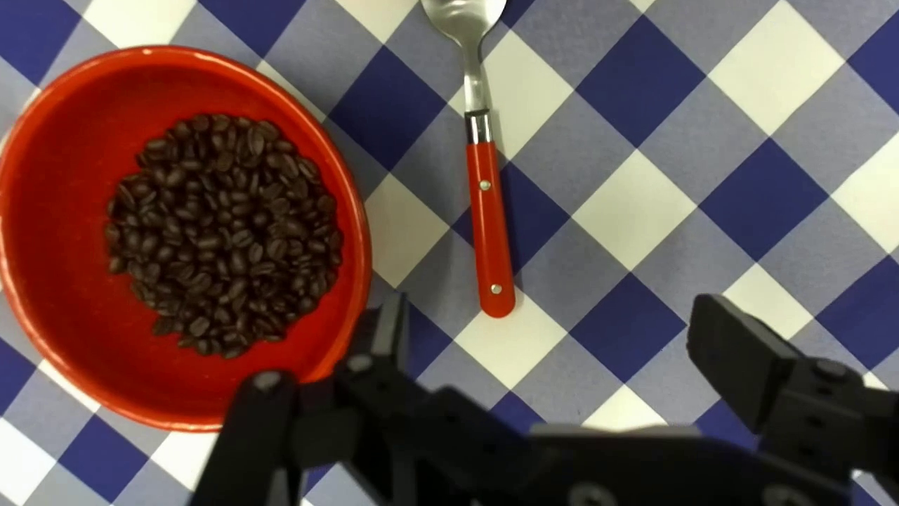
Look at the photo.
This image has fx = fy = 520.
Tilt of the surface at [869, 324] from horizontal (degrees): 0°
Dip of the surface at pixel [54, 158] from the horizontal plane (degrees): 72°
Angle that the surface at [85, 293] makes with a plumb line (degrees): 33°
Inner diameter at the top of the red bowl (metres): 0.155 metres
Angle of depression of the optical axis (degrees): 77°
